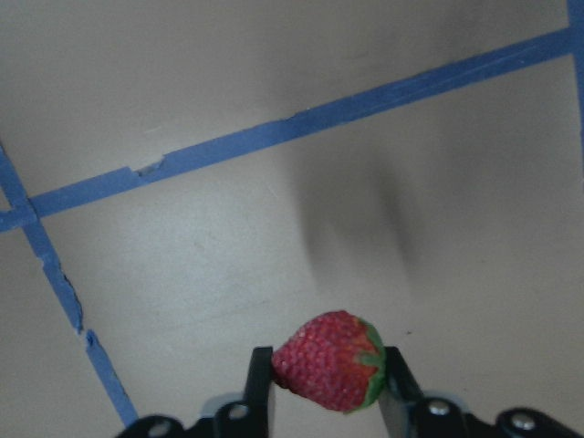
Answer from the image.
distance camera the strawberry
I need it in mm.
Approximately 126 mm.
What's the minimum gripper opening that fits around the strawberry, in mm?
Approximately 32 mm.
